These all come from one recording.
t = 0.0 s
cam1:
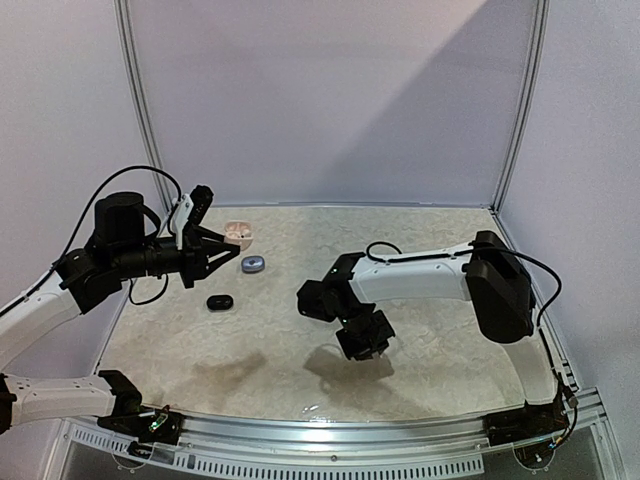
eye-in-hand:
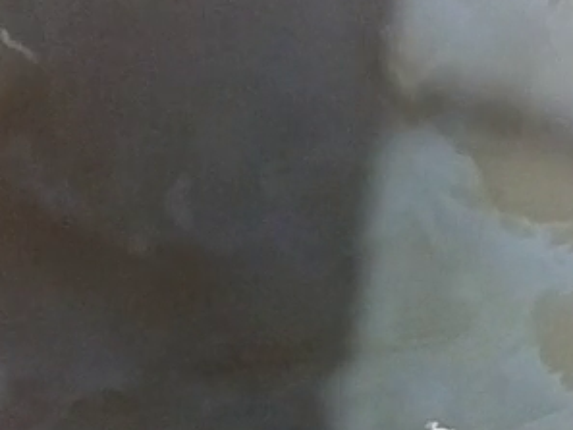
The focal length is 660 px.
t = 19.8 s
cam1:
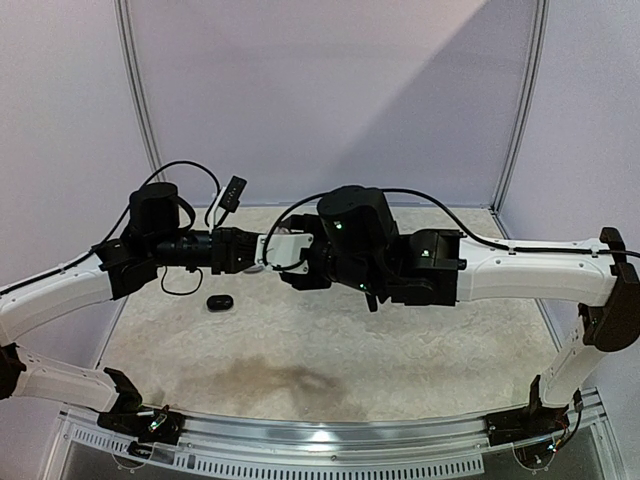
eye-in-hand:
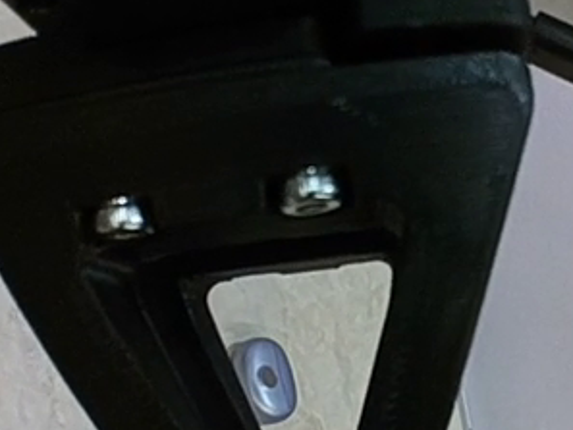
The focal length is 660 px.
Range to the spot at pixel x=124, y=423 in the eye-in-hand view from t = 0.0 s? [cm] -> 7.0cm
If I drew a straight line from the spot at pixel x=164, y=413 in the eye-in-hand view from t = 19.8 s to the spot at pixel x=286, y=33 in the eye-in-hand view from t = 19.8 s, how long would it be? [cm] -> 4.3cm
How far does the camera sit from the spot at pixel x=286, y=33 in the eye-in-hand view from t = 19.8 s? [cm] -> 6.7cm
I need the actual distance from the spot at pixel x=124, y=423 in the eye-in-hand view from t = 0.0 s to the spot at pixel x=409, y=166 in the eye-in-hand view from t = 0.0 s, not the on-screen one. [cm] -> 4.2cm
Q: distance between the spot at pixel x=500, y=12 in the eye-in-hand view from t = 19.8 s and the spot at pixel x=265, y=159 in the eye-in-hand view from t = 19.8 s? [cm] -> 2.8cm
